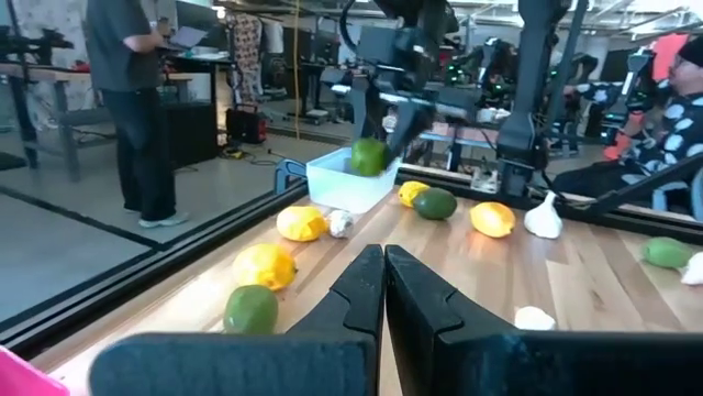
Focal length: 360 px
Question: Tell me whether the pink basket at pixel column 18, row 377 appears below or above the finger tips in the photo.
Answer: Below.

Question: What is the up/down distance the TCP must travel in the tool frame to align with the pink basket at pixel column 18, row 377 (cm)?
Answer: Down 11.3 cm.

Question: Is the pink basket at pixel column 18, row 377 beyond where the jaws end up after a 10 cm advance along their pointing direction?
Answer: No.

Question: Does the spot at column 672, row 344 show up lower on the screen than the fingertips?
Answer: Yes.

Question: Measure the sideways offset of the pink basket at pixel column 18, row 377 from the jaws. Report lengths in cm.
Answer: Left 20.8 cm.

